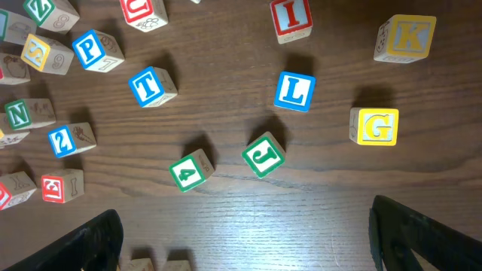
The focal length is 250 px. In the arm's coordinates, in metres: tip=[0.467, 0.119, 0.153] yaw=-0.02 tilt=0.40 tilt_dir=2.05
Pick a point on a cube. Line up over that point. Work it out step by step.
Cube: pixel (405, 33)
Spot straight below the gripper: (267, 162)
Error right in the picture ≈ 0.104 m
Error up in the picture ≈ 0.105 m
Picture right, in the arm's axes = (cos(yaw), sin(yaw)) = (cos(-0.02), sin(-0.02)) = (1.000, -0.020)
Picture up, in the arm's axes = (-sin(yaw), cos(yaw)) = (0.020, 1.000)
Move = error right * picture right + error up * picture up = 0.104 * (1.000, -0.020) + 0.105 * (0.020, 1.000) = (0.106, 0.103) m
Target = tip + move = (0.467, 0.119) + (0.106, 0.103) = (0.573, 0.222) m
Length of the move = sqrt(0.106^2 + 0.103^2) = 0.148 m
Lined up to begin with (within 0.02 m)? 0.148 >= 0.02, so no
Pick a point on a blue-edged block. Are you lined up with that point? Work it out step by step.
Blue-edged block: pixel (297, 83)
Spot straight below the gripper: (267, 162)
Error right in the picture ≈ 0.024 m
Error up in the picture ≈ 0.068 m
Picture right, in the arm's axes = (cos(yaw), sin(yaw)) = (cos(-0.02), sin(-0.02)) = (1.000, -0.020)
Picture up, in the arm's axes = (-sin(yaw), cos(yaw)) = (0.020, 1.000)
Move = error right * picture right + error up * picture up = 0.024 * (1.000, -0.020) + 0.068 * (0.020, 1.000) = (0.025, 0.068) m
Target = tip + move = (0.467, 0.119) + (0.025, 0.068) = (0.492, 0.187) m
Length of the move = sqrt(0.025^2 + 0.068^2) = 0.072 m
Lined up (within 0.02 m)? 0.072 >= 0.02, so no
